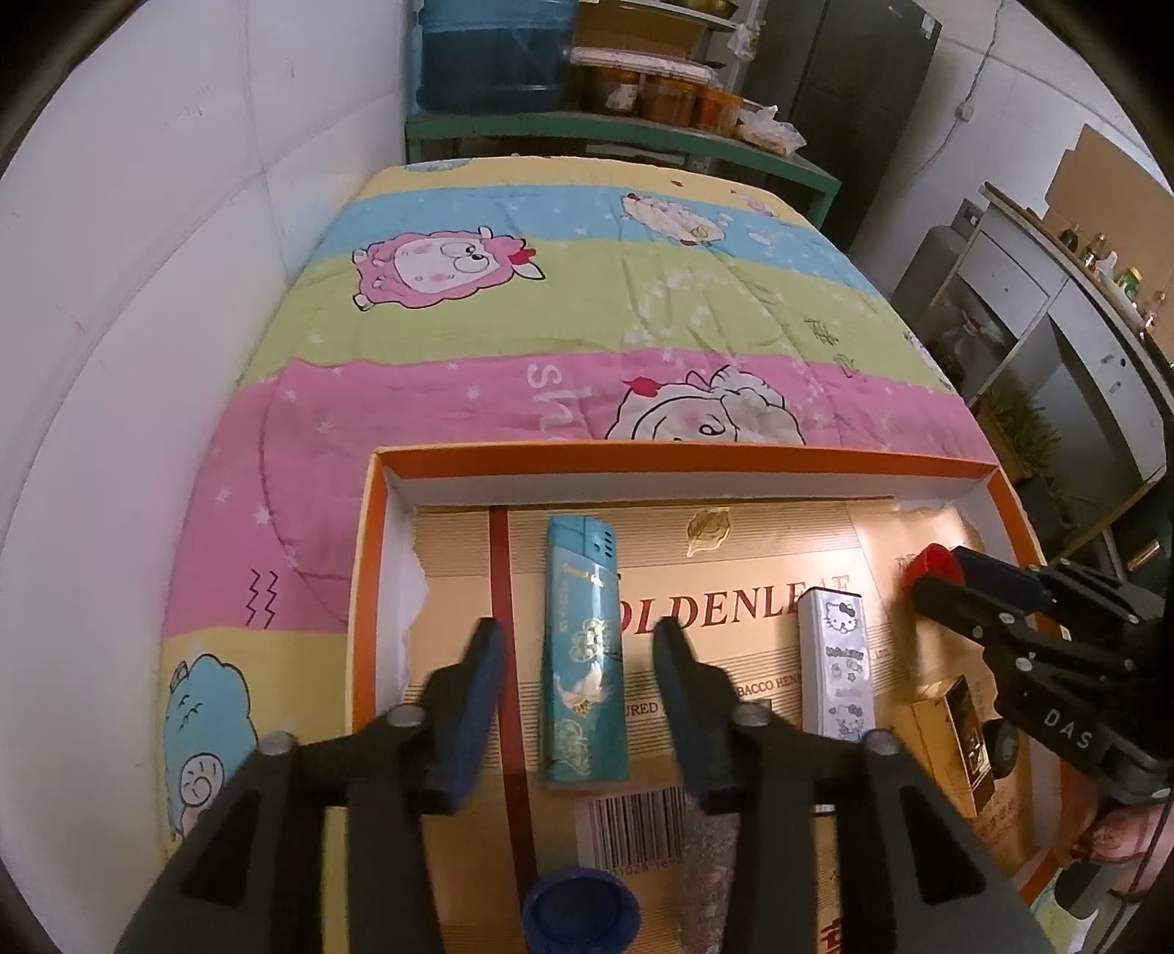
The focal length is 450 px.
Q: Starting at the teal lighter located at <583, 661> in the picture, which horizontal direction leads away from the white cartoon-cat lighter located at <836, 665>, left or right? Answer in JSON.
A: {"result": "left"}
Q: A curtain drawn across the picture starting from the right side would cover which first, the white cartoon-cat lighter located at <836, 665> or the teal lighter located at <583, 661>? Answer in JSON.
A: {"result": "the white cartoon-cat lighter"}
